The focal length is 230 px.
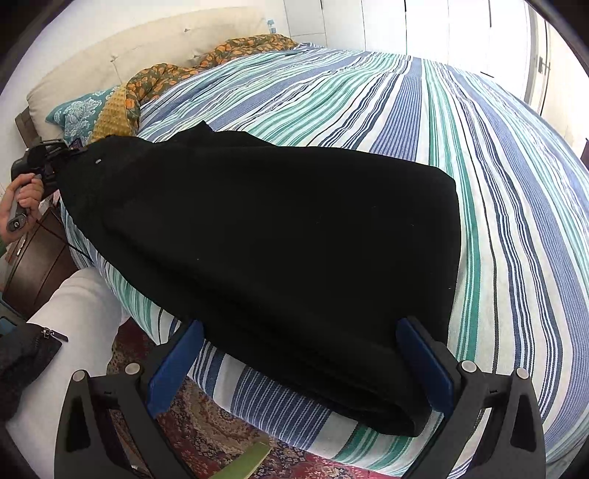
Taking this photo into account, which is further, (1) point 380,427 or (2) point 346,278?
(2) point 346,278

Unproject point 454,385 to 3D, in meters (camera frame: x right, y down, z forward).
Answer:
(0.052, 0.044, 0.051)

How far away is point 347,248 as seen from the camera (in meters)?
0.12

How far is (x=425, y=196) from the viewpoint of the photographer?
12.9 cm

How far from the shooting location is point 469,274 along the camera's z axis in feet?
0.38

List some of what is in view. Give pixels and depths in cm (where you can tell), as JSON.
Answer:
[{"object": "orange floral cloth", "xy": [206, 62]}, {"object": "teal pillow", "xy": [79, 110]}, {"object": "dark nightstand", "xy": [33, 265]}, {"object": "patterned rug", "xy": [206, 434], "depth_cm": 42.9}, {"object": "striped bed", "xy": [496, 184]}]

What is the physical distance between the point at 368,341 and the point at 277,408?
5.7 cm

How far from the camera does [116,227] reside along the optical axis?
15.2 cm

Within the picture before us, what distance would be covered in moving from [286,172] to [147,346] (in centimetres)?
73.2

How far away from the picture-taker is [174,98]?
21.27 inches

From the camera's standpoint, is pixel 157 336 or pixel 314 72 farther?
pixel 314 72

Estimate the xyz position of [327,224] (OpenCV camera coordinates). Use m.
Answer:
(0.018, -0.017, 0.135)

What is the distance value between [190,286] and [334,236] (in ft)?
0.30

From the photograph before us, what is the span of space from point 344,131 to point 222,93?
0.47 metres

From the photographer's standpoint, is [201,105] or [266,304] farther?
[201,105]

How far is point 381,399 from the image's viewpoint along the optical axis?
81mm

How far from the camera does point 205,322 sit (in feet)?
0.37

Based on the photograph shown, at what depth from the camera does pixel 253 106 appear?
1.258 ft
